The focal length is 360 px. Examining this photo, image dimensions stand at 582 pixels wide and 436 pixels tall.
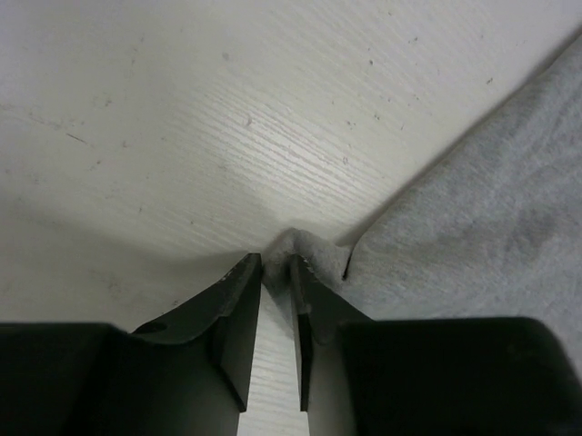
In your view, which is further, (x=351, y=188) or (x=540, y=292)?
(x=540, y=292)

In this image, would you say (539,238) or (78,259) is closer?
(78,259)

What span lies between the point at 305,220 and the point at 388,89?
0.07m

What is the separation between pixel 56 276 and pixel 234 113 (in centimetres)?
8.8

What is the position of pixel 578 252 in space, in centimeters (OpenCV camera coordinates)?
(17.8, 1.7, 21.1)

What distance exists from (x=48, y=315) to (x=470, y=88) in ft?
0.72

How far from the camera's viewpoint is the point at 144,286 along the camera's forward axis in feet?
0.45

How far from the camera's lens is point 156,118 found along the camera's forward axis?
12.8 cm

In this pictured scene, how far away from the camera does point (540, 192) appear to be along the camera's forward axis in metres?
0.20

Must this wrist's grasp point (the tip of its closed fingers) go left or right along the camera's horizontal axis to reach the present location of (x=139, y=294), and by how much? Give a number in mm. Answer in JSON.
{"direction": "left", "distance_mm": 51}

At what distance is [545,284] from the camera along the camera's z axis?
208 millimetres

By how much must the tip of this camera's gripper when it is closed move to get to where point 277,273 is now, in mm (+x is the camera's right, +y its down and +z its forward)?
(2, 5, 4)

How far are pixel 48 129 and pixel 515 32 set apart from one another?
23.0 centimetres

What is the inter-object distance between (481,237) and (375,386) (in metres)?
0.18

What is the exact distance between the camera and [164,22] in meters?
0.12

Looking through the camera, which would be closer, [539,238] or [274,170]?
[274,170]

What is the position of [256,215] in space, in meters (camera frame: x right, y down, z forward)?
(-0.011, -0.003, 0.150)

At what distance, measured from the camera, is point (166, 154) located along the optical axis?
0.13 meters

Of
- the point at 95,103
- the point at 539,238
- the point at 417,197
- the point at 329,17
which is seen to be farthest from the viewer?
the point at 539,238

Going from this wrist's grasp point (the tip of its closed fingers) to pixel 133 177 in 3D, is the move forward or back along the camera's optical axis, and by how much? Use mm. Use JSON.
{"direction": "back", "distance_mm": 21}

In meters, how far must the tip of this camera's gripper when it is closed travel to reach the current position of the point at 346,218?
0.04

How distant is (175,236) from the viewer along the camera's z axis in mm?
138

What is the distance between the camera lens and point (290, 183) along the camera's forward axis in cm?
15.3

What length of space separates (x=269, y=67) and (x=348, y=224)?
78mm

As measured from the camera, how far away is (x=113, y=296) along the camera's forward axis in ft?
0.43

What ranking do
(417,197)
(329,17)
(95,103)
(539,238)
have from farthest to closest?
(539,238) → (417,197) → (329,17) → (95,103)

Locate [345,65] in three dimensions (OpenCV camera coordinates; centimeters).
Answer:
(2.7, -6.9, 15.5)
